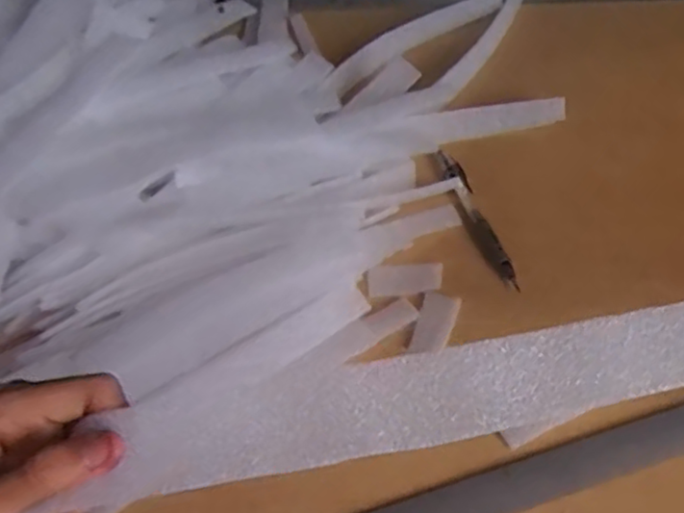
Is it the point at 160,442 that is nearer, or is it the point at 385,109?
the point at 160,442

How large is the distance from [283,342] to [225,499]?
0.103 m

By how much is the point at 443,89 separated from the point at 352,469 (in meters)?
0.318

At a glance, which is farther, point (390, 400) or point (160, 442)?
point (160, 442)

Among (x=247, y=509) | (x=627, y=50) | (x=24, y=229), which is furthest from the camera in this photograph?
(x=627, y=50)

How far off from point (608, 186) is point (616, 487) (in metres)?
0.242

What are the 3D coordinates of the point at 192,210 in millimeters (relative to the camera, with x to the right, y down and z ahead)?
(-95, -30, 501)

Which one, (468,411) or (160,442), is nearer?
(468,411)

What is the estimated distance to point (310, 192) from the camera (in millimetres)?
511

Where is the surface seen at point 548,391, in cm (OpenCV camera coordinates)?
(9.3, 6.1, 29.2)

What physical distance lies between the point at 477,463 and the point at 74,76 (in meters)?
0.383

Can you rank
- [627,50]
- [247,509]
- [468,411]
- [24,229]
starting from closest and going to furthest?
[468,411] → [247,509] → [24,229] → [627,50]

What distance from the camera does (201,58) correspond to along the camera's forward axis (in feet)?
1.884

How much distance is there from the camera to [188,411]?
0.467 m

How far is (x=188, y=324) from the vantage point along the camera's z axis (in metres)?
0.472

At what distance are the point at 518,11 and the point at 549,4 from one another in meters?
0.039

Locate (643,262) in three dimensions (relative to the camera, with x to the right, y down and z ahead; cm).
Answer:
(22.2, 0.4, 46.7)

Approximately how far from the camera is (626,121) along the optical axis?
552 millimetres

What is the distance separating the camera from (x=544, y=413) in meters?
0.289

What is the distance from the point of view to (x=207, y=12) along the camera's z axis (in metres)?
0.600

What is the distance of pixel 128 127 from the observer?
1.698ft

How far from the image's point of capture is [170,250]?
0.498m

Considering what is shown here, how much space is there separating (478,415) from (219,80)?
366 millimetres
